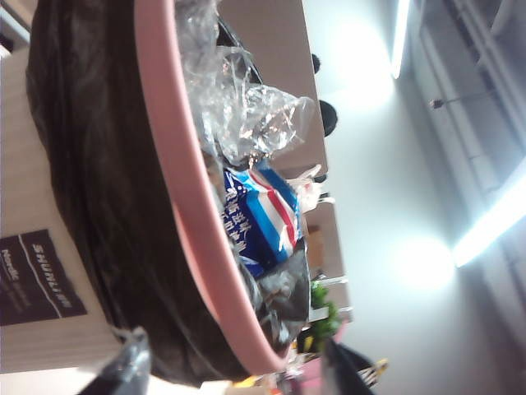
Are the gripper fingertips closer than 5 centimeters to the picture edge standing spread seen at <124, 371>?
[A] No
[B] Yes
B

